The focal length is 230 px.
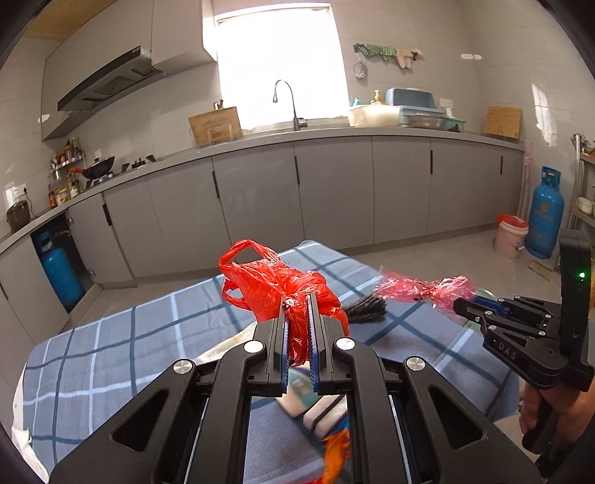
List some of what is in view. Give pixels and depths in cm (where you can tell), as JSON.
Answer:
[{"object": "sink counter", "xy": [334, 132], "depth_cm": 106.2}, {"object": "white bucket", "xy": [510, 238]}, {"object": "blue gas cylinder", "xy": [546, 214]}, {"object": "knotted red plastic bag", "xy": [275, 279], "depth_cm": 14.6}]

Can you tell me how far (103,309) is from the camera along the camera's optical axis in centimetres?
116.8

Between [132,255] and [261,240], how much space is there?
90.9 centimetres

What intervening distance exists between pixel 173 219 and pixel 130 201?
321 mm

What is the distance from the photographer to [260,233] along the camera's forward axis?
4.223ft

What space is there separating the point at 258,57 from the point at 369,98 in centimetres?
90.4

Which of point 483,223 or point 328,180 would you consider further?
point 483,223

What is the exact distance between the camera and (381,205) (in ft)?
4.17

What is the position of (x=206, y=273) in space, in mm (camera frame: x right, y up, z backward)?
(-559, -186, -1377)

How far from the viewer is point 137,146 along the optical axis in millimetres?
1445

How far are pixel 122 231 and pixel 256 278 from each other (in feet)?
4.96

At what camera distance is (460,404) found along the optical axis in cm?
4.2

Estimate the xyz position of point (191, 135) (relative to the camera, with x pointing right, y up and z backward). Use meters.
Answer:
(-0.782, 0.827, -1.480)

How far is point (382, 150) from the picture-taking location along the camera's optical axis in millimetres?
1123

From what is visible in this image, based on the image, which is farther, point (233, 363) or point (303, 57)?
point (303, 57)

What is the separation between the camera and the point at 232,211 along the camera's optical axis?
1.22 m

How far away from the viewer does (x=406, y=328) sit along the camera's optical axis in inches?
11.98
